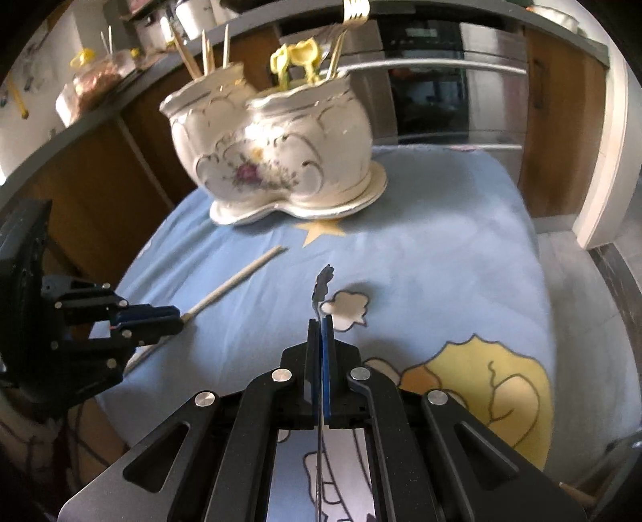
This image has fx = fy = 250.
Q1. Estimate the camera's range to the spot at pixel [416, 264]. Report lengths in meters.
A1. Around 0.163 meters.

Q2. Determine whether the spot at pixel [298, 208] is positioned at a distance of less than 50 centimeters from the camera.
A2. Yes.

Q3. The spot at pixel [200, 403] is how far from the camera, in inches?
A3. Around 2.4 inches.

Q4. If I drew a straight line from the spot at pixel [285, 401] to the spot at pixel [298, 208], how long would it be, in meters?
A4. Around 0.162 meters.

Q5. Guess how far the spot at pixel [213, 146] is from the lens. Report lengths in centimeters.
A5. Around 16.4 centimeters.

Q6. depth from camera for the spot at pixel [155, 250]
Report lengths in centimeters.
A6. Around 26.4 centimeters.

